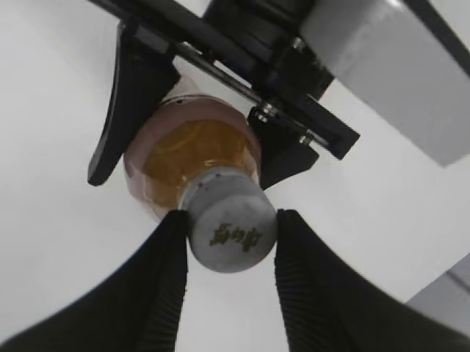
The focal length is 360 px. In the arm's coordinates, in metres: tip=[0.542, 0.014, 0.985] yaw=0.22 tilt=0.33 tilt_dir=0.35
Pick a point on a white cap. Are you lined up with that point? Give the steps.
White cap: pixel (231, 228)
Going straight down, the gripper lands at: (233, 238)
Error right in the image: about -0.003 m
Error up in the image: about 0.008 m
Image right, in the arm's axes = (cos(yaw), sin(yaw)) = (cos(0.22), sin(0.22)) = (0.976, 0.218)
Image up, in the arm's axes = (-sin(yaw), cos(yaw)) = (-0.218, 0.976)
Move = error right * image right + error up * image up = -0.003 * (0.976, 0.218) + 0.008 * (-0.218, 0.976) = (-0.005, 0.007) m
New position = tip + move = (0.542, 0.014) + (-0.005, 0.007) = (0.537, 0.021) m
Distance to move = sqrt((-0.005)^2 + 0.007^2) = 0.009 m
Lined up (within 0.02 m)? 0.009 < 0.02, so yes
